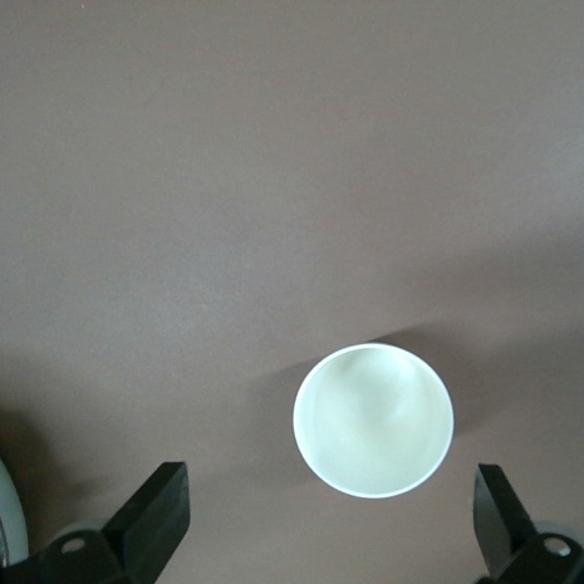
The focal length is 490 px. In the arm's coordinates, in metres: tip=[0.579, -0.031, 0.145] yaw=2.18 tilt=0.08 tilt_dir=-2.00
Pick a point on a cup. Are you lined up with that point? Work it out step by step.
Cup: pixel (373, 408)
Going straight down, the gripper lands at: (356, 400)
Offset right in the image: about 0.012 m
Offset up in the image: about -0.006 m
Image right, in the arm's axes = (cos(yaw), sin(yaw)) = (cos(2.18), sin(2.18)) = (-0.572, 0.820)
Image up, in the arm's axes = (-sin(yaw), cos(yaw)) = (-0.820, -0.572)
Move = offset right * image right + offset up * image up = 0.012 * (-0.572, 0.820) + (-0.006) * (-0.820, -0.572) = (-0.002, 0.013) m
New position = tip + move = (0.579, -0.031) + (-0.002, 0.013) = (0.577, -0.018) m
Length of the move = sqrt((-0.002)^2 + 0.013^2) = 0.013 m
Lined up (within 0.02 m)? 0.013 < 0.02, so yes
